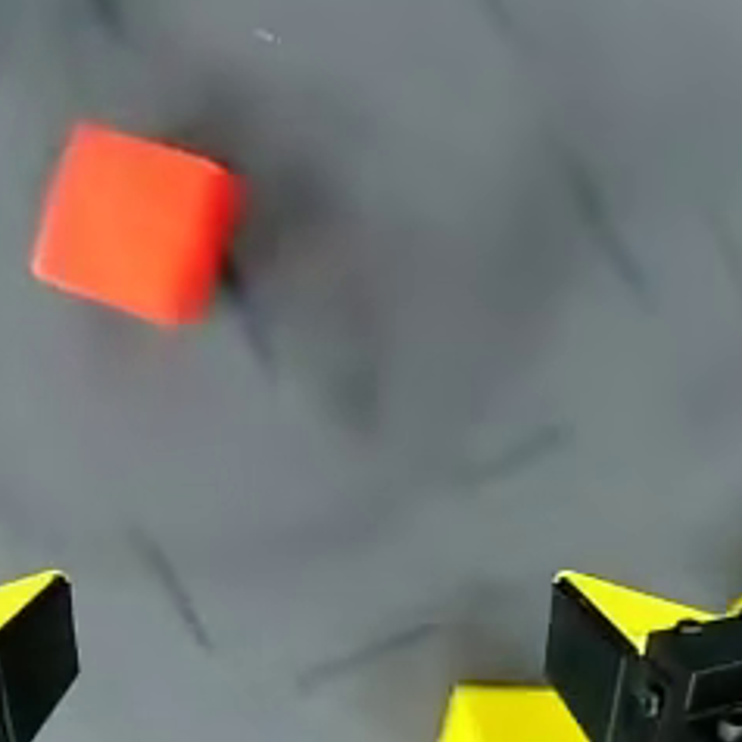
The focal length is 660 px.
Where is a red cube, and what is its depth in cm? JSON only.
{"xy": [138, 210], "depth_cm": 11.3}
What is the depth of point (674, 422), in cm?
14.8
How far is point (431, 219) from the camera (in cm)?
14.3
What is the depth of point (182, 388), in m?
0.146
